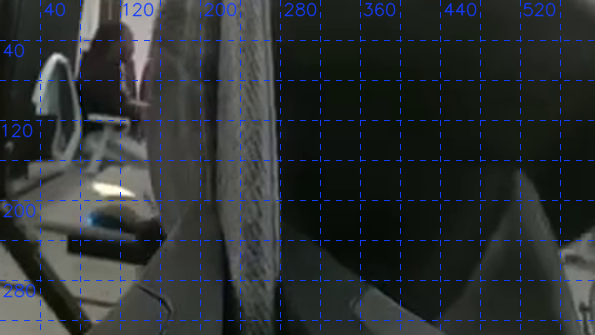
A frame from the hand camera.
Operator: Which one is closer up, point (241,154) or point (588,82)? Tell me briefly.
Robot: Point (241,154) is in front.
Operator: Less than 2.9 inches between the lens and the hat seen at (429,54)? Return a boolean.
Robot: false
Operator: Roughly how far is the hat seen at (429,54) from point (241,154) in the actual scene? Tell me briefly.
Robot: Estimated: 3.8 inches.
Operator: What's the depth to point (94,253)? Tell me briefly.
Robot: Its depth is about 45.0 inches.
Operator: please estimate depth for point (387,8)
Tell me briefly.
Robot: Depth: 6.7 inches.
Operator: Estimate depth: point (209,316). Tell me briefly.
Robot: Depth: 2.7 inches.
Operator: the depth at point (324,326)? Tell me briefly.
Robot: It's about 2.7 inches away.
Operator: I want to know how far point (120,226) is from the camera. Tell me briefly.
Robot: Roughly 45.7 inches from the viewpoint.
